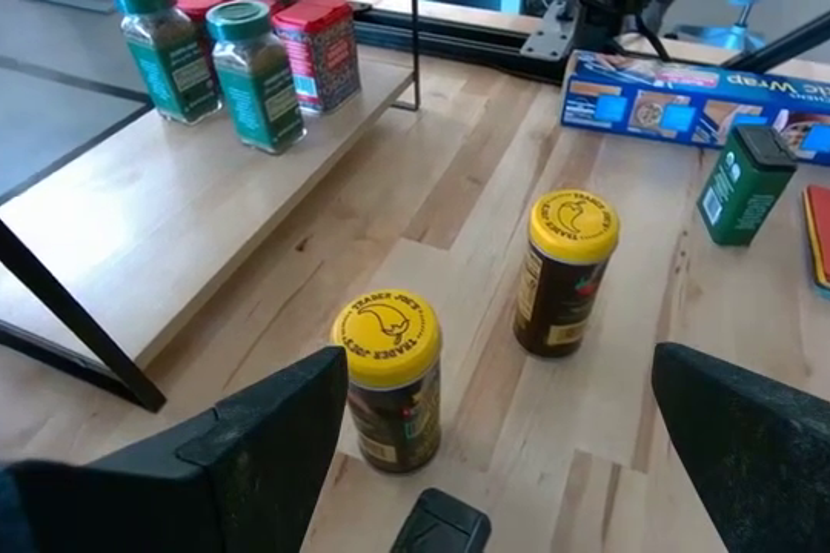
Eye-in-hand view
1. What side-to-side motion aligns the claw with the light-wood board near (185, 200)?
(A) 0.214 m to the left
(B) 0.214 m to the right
A
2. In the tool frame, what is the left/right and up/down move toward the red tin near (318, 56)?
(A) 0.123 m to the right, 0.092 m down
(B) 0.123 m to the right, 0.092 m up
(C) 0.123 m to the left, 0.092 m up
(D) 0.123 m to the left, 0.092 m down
C
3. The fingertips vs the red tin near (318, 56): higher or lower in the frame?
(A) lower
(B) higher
A
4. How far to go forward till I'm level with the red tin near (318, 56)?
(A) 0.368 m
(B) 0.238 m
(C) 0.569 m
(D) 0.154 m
A
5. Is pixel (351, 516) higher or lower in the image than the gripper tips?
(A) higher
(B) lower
B
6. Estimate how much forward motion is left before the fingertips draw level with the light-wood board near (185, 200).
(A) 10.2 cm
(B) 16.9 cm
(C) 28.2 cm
C
